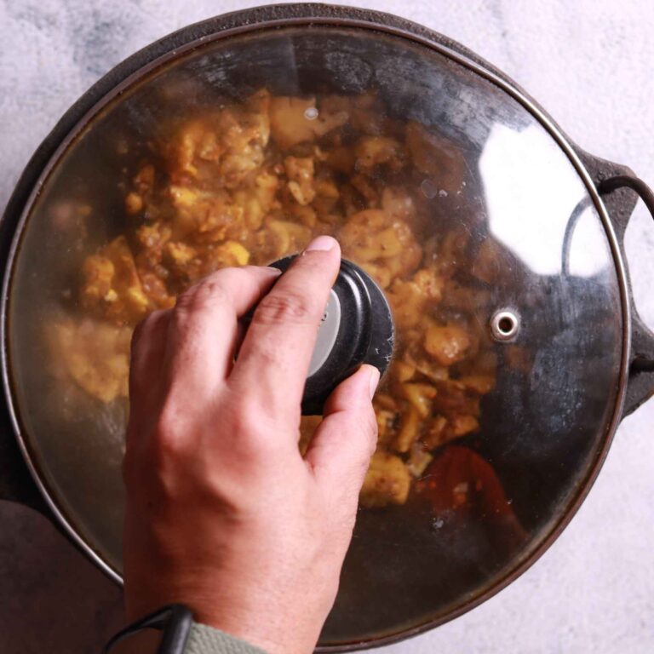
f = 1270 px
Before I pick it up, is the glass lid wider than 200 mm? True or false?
true
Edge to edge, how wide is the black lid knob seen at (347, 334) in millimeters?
It measures about 60 mm.
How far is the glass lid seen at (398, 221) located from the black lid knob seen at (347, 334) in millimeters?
Looks like 81 mm.
